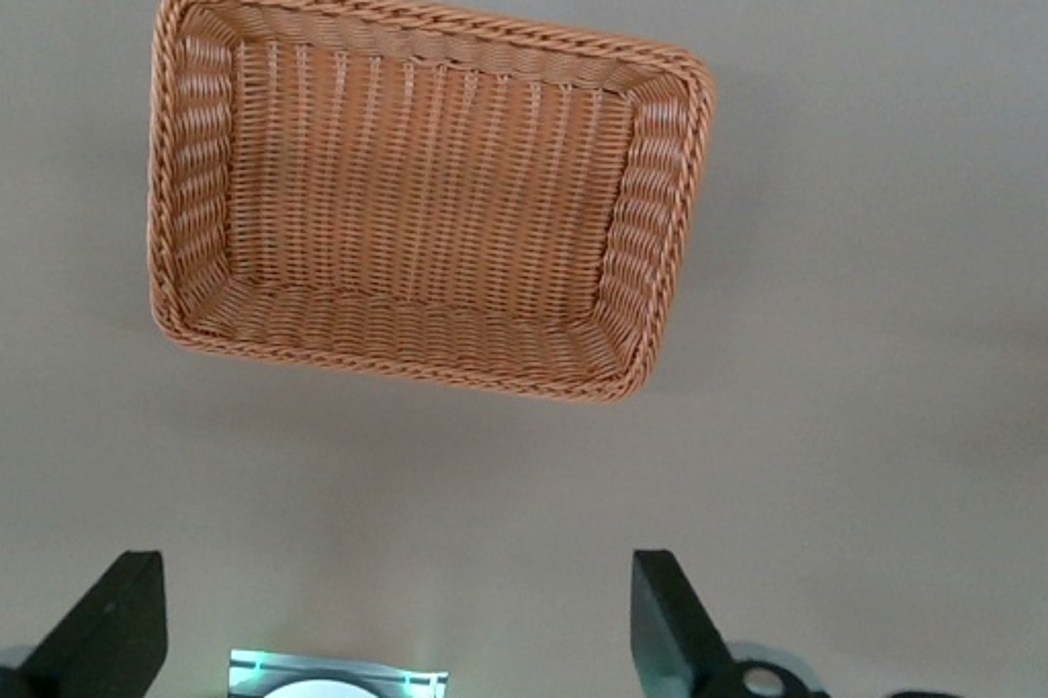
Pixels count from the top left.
Q1. To pick up the brown basket at <414, 189>, how wide is it across?
A) 238 mm
B) 338 mm
A1. A

Q2. Find the depth of the brown basket at <414, 189>.
A) 980 mm
B) 558 mm
A2. B

Q3. The brown basket at <414, 189>, length end to end?
A) 339 mm
B) 120 mm
C) 239 mm
D) 169 mm
A3. A

